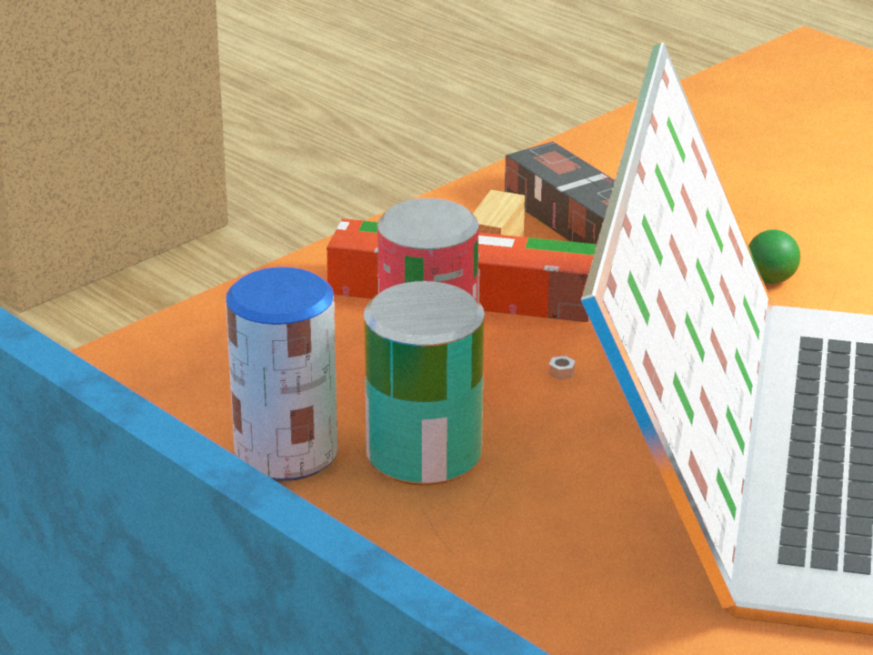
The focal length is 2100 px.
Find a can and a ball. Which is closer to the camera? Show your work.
Can: at (283, 371), depth ≈ 127.7 cm
Ball: at (775, 255), depth ≈ 151.6 cm
Depths: 127.7 < 151.6
Closer to the camera: can
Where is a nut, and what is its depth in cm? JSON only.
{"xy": [562, 367], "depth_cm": 142.4}
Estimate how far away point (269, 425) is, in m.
1.298
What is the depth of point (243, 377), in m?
1.290
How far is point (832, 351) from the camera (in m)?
1.435
